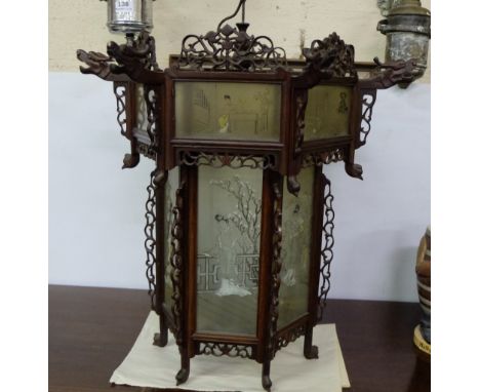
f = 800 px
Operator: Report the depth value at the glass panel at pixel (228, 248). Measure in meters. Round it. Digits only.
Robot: 1.19
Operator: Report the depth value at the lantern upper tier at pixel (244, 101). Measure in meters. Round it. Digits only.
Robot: 1.09
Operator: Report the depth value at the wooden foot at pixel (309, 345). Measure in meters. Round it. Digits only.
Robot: 1.29
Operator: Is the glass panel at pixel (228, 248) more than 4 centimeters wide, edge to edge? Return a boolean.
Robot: True
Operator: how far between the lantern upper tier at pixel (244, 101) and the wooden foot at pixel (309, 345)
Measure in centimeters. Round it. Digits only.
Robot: 44
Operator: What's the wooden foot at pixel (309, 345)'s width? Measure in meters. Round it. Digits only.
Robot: 0.02
